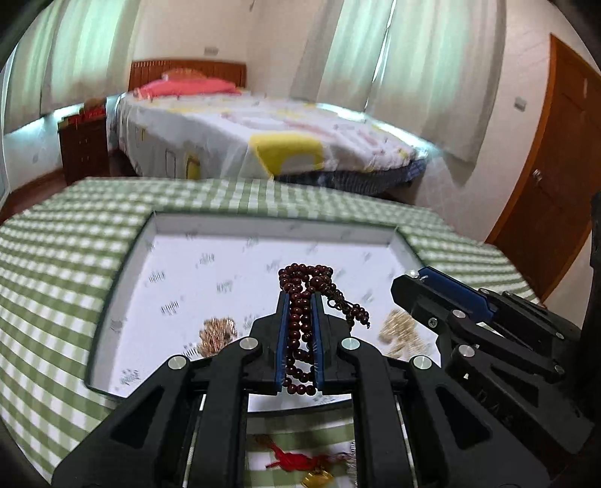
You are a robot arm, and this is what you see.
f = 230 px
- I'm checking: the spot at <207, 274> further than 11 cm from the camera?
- yes
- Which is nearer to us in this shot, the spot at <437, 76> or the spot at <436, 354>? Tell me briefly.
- The nearer one is the spot at <436, 354>.
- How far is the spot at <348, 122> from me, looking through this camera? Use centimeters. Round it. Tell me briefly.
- It's roughly 118 cm from the lens.
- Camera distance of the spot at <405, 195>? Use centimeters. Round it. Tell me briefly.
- That's 162 cm.
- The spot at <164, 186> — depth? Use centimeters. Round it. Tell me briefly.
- It's roughly 34 cm from the lens.
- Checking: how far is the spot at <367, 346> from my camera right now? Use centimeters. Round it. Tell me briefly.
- 7 cm from the camera.
